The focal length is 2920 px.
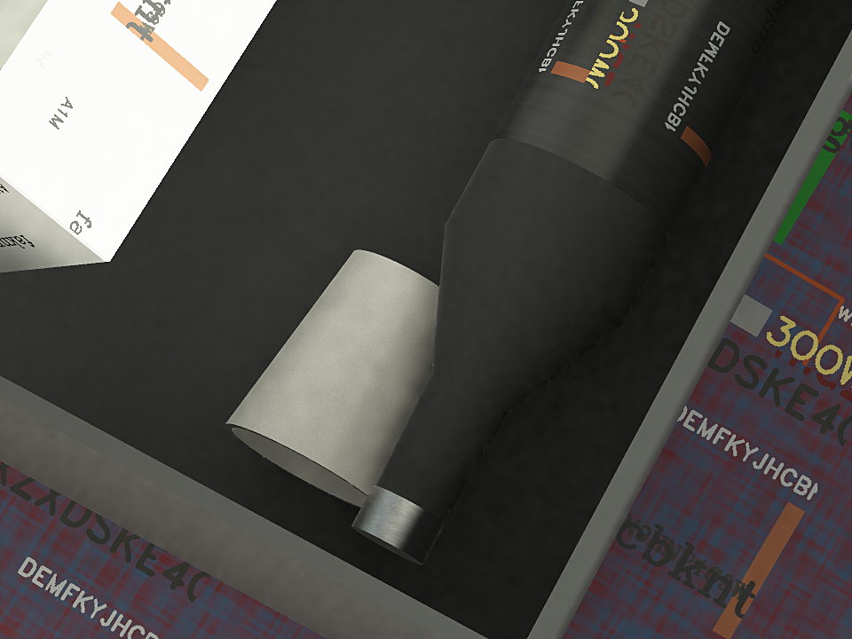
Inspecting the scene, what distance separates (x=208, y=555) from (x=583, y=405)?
173mm

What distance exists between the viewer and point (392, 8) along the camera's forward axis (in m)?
1.179

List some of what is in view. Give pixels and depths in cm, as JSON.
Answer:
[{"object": "cup", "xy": [345, 379], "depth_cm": 108.0}]

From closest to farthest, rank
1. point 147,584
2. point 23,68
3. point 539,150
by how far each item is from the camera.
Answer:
point 23,68 < point 539,150 < point 147,584

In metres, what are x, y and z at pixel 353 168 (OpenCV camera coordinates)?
(-0.029, -0.060, 1.164)

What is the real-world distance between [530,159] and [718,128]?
0.243 ft

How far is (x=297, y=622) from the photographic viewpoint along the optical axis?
112.8 centimetres

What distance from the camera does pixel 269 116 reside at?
1.169 meters

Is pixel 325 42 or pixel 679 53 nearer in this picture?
pixel 679 53

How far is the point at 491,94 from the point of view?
117.1 centimetres

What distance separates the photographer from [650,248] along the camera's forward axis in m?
1.070

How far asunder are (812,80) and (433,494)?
0.812ft

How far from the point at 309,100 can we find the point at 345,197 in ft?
0.140

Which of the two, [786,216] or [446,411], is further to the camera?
[786,216]

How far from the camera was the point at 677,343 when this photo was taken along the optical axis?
1149mm

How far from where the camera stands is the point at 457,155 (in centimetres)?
116.5

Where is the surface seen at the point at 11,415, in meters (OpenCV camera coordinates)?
(-0.135, 0.031, 0.953)

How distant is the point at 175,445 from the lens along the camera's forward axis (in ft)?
3.742
